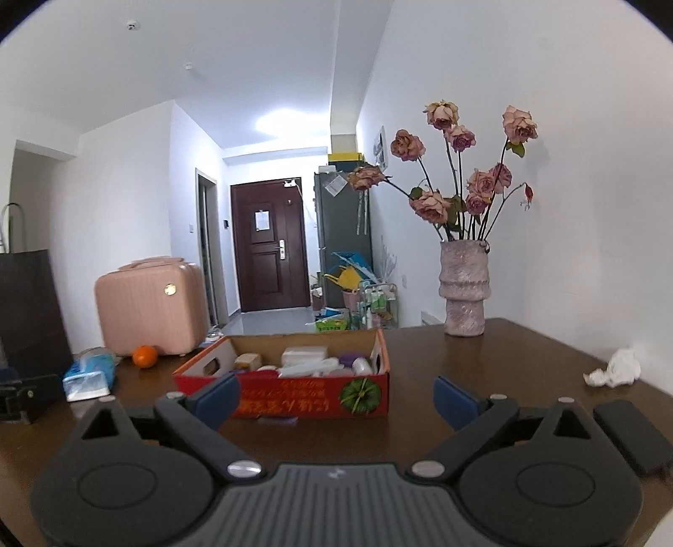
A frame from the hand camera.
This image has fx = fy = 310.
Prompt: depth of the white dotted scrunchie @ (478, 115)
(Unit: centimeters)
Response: I can't find the white dotted scrunchie in this picture.

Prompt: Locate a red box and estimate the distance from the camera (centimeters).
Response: (295, 394), 42 centimeters

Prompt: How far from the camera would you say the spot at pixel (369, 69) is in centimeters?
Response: 219 centimeters.

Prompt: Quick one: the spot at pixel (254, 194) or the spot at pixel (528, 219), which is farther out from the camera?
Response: The spot at pixel (254, 194).

